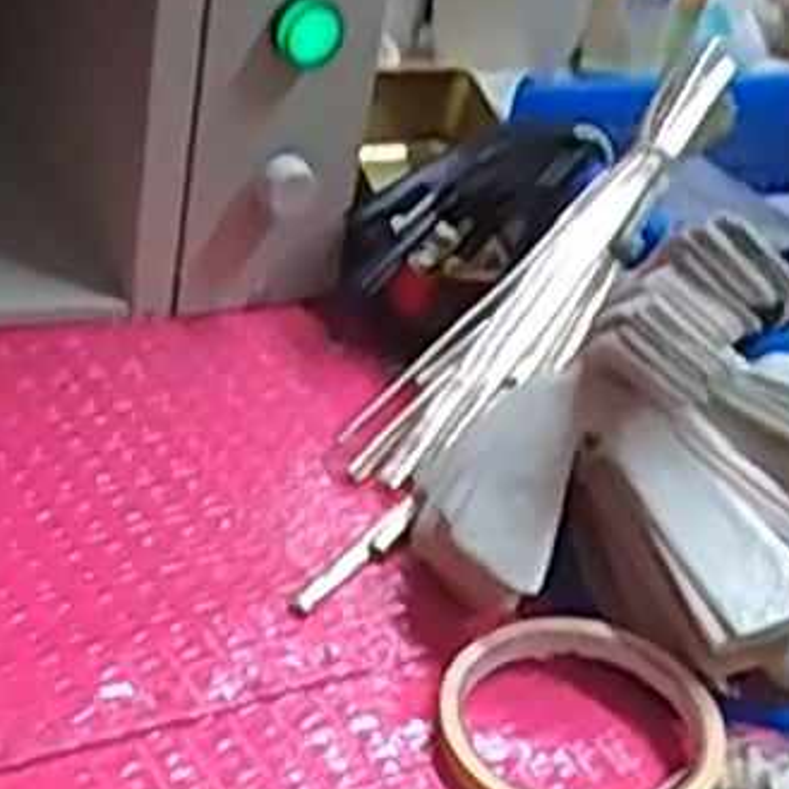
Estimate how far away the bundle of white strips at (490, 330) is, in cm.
66.3
